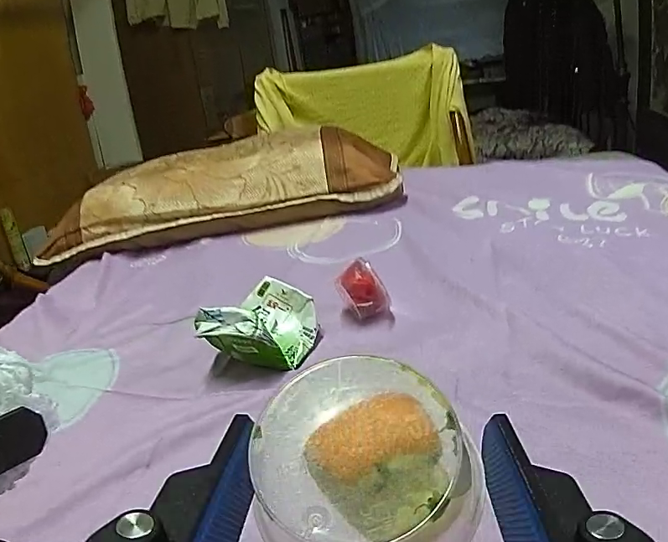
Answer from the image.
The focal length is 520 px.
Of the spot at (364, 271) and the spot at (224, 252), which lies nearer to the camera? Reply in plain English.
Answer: The spot at (364, 271) is the nearer one.
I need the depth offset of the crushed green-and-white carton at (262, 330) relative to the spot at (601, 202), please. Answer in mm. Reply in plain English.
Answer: -243mm.
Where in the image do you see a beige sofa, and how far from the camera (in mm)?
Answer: This photo doesn't show any beige sofa.
